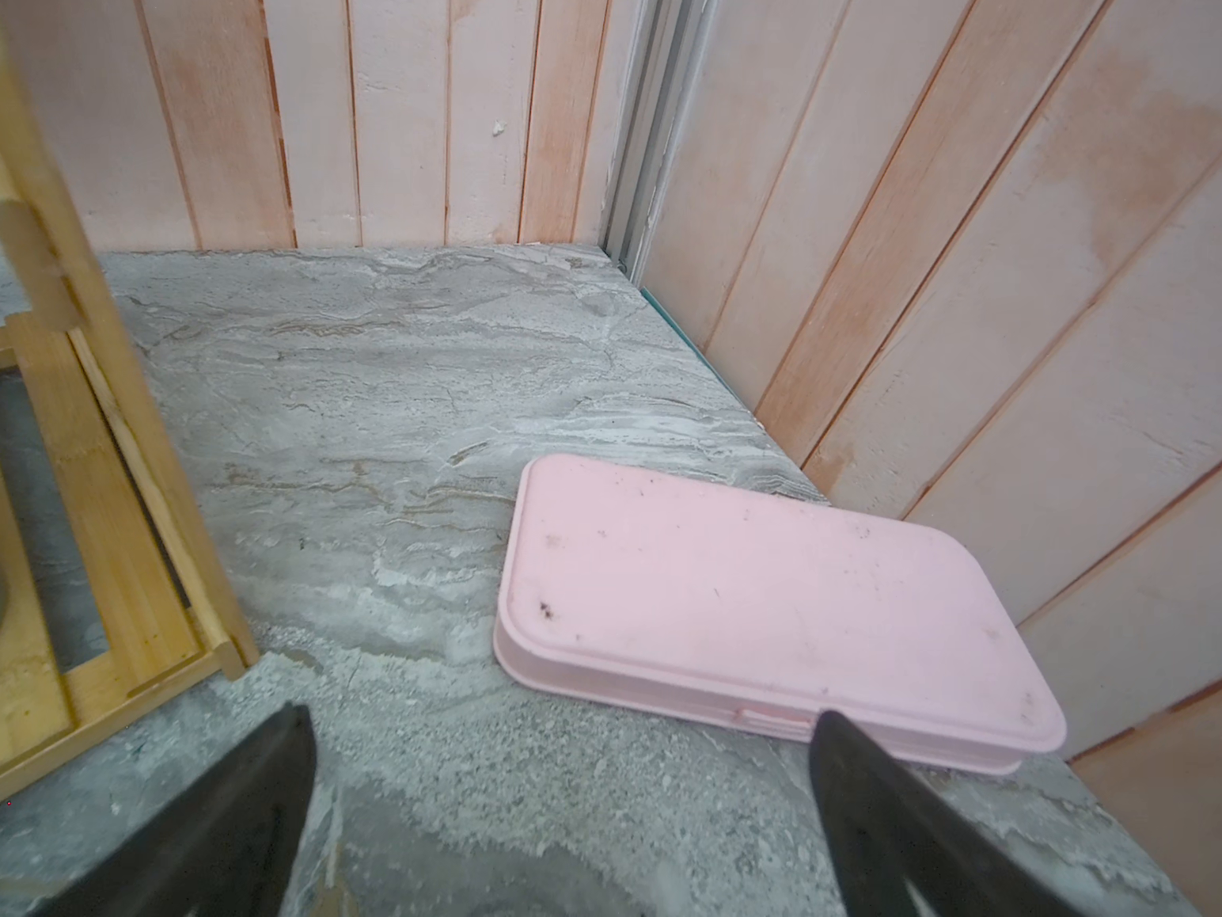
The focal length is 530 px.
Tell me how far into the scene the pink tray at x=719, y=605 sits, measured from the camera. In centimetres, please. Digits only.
19.6
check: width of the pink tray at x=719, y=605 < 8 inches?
Yep.
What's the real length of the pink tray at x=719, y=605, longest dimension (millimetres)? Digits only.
206
